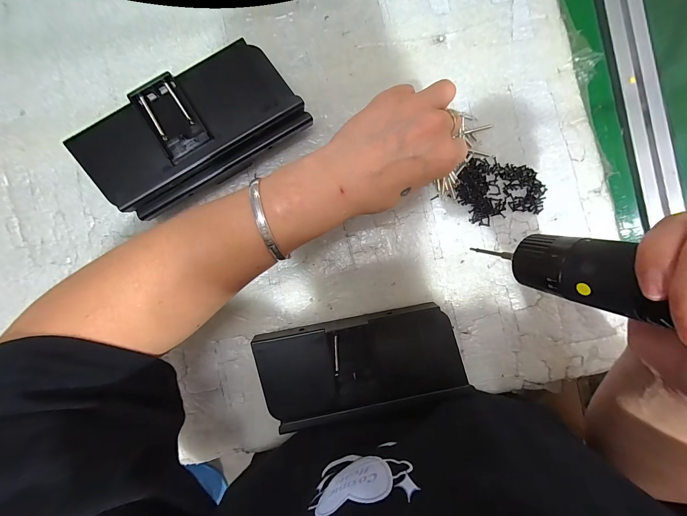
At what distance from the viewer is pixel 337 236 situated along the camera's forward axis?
28.1 centimetres

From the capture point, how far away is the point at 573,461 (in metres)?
0.213

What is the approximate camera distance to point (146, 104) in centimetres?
24.1

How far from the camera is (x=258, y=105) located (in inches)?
9.93

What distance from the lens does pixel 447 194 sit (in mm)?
285

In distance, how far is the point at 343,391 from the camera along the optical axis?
260 mm

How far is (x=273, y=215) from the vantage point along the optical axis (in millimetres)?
178

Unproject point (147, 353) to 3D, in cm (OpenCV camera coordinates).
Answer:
(-11.1, 5.4, 16.9)

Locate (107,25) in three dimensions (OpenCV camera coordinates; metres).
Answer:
(-0.219, -0.216, 0.278)

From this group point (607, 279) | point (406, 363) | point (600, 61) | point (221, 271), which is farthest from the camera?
point (600, 61)

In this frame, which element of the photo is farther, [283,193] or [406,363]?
[406,363]

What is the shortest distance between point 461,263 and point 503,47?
21.2 centimetres

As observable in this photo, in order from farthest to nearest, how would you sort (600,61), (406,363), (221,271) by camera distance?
(600,61), (406,363), (221,271)

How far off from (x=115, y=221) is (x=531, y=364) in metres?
0.412

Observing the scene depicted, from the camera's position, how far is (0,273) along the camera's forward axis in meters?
0.271

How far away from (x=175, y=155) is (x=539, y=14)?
0.367 metres

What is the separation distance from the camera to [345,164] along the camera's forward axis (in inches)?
7.59

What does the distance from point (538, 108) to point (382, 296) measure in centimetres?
23.6

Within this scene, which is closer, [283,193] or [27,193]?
[283,193]

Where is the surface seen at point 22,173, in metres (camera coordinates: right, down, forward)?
(-0.292, -0.077, 0.272)

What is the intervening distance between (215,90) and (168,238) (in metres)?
0.153

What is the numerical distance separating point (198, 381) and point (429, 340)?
213 millimetres
